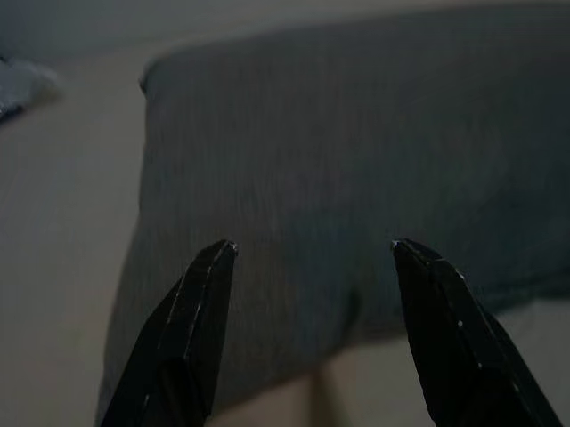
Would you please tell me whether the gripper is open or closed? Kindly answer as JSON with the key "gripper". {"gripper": "open"}
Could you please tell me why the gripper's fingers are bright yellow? Actually, the fingers are black.
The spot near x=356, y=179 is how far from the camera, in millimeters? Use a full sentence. The spot near x=356, y=179 appears at a camera distance of 158 millimeters.
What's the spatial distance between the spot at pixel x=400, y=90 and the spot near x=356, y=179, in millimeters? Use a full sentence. A string stretched from the spot at pixel x=400, y=90 to the spot near x=356, y=179 would measure 59 millimeters.
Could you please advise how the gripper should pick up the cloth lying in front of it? Please pinch a raised edge or fold gently between the fingers and lift slowly, so that it doesn't slip.
